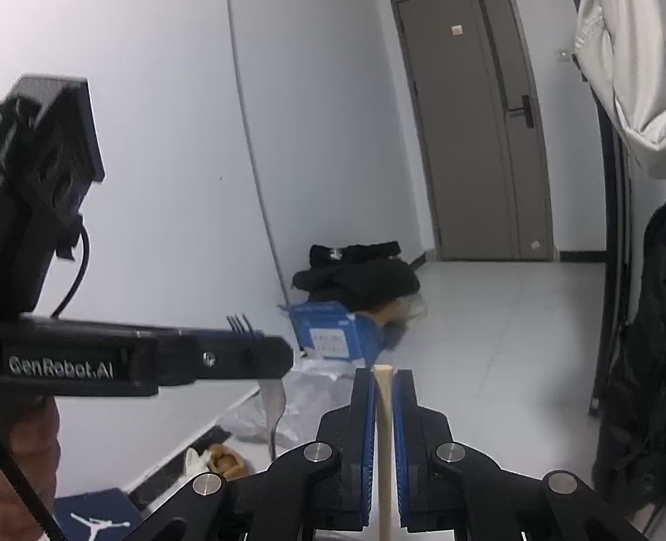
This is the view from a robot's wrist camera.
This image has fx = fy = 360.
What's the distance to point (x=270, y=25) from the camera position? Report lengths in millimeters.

Approx. 1330 millimeters.

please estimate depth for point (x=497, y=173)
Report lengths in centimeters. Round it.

Approx. 211 centimeters.

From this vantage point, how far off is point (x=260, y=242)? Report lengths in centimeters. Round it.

Approx. 135 centimeters.

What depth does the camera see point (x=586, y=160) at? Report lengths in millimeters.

Approx. 1709 millimeters.

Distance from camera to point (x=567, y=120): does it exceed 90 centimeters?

Yep.

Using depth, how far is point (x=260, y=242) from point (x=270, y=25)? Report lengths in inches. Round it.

Approx. 39 inches.

